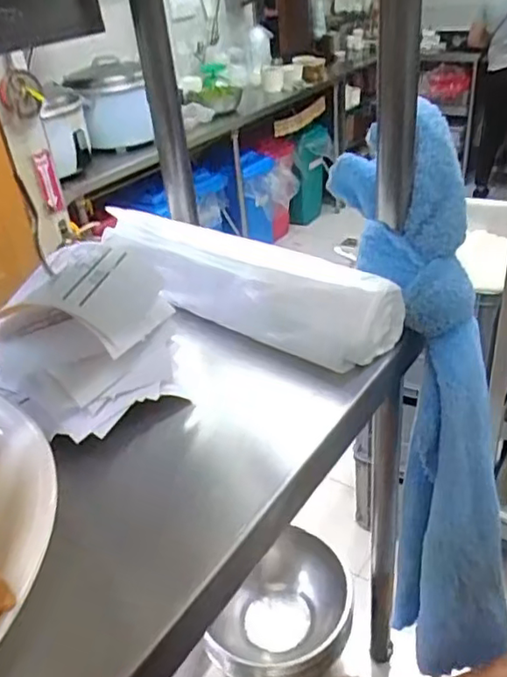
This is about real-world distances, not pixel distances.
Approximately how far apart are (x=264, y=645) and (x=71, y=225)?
6.017 ft

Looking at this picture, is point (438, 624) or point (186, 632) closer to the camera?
point (186, 632)

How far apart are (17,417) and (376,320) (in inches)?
8.42

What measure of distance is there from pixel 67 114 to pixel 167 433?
255.5 centimetres

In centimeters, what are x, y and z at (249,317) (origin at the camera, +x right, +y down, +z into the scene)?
(-0.3, -1.5, 42.2)

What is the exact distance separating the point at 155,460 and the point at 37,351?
94mm

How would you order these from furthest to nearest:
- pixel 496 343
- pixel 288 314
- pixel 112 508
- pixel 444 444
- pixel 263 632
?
pixel 496 343 > pixel 263 632 > pixel 444 444 > pixel 288 314 > pixel 112 508

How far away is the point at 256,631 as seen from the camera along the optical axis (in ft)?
2.27

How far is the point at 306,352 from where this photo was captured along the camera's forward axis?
1.317 feet

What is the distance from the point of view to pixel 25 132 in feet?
6.81

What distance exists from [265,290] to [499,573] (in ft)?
1.04

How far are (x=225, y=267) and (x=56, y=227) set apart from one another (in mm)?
1900

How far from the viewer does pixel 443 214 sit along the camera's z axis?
403 millimetres

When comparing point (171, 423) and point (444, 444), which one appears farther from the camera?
point (444, 444)

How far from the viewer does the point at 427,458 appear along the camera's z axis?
0.46 meters

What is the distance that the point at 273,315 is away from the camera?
0.41 metres

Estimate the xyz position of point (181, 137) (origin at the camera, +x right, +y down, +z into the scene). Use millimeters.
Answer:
(-58, -162, 502)

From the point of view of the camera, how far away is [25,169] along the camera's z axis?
6.961 feet

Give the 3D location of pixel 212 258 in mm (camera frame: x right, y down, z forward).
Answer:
(-30, -58, 449)

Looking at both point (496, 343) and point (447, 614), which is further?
point (496, 343)

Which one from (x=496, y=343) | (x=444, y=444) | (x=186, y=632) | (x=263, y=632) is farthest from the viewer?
(x=496, y=343)

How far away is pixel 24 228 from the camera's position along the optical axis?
2126mm

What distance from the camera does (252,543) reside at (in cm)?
29.4
